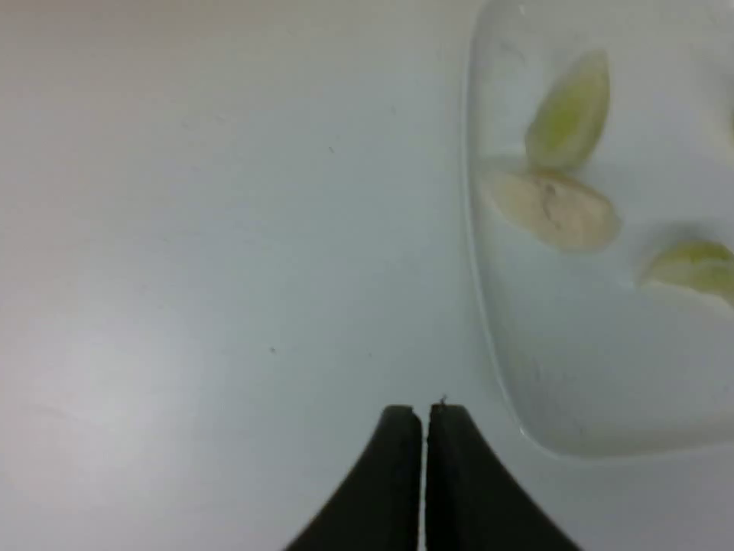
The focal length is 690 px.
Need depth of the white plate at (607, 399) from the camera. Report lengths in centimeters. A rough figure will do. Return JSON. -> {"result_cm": 32}
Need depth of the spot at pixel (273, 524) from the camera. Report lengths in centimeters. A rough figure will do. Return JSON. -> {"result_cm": 29}
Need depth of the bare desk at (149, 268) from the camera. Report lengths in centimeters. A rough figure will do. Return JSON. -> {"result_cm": 30}
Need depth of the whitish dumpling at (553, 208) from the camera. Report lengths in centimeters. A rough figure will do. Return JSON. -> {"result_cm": 30}
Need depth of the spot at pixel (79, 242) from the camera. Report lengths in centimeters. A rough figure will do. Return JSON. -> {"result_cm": 29}
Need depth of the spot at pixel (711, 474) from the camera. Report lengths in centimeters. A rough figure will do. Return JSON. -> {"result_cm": 32}
